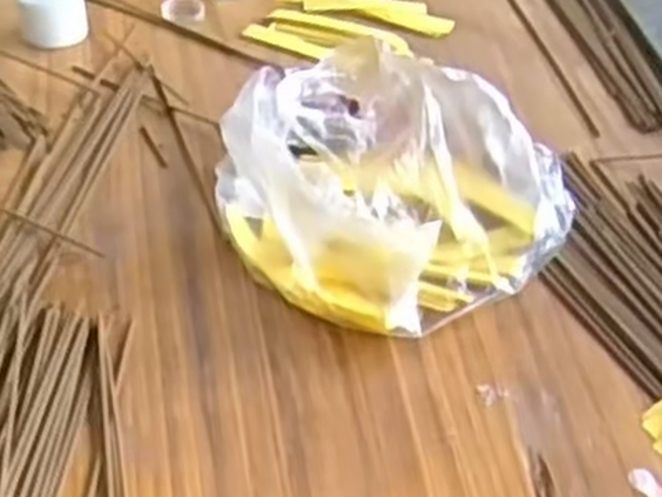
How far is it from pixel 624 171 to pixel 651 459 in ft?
0.860

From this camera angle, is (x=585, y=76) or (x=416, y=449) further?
(x=585, y=76)

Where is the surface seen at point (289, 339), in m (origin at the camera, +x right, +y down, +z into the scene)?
(-0.025, 0.056, 0.623)

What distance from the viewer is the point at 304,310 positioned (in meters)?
0.614

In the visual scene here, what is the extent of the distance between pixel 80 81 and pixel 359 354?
1.180 ft

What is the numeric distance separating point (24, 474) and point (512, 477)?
259 millimetres

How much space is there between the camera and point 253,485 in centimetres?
53.9

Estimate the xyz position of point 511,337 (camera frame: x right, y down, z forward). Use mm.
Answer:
(111, 55, 627)

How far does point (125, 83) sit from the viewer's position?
824 millimetres

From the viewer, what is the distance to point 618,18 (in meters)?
0.909

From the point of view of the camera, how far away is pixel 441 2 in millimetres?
947

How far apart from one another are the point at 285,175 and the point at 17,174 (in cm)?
24.2

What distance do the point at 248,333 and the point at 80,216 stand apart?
158mm

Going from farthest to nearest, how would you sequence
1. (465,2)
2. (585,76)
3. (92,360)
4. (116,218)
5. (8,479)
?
(465,2), (585,76), (116,218), (92,360), (8,479)

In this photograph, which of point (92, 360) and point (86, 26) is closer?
point (92, 360)

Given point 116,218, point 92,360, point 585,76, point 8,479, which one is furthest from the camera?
point 585,76

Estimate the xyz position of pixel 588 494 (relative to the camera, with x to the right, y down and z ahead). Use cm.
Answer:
(13.8, 13.2, 53.9)

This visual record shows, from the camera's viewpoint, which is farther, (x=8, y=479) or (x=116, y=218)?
(x=116, y=218)

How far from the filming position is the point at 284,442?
56.1cm

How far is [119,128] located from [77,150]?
0.128 feet

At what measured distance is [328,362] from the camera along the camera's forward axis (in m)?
0.609

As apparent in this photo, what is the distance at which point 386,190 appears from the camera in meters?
0.657

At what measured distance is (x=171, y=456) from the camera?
55.1cm
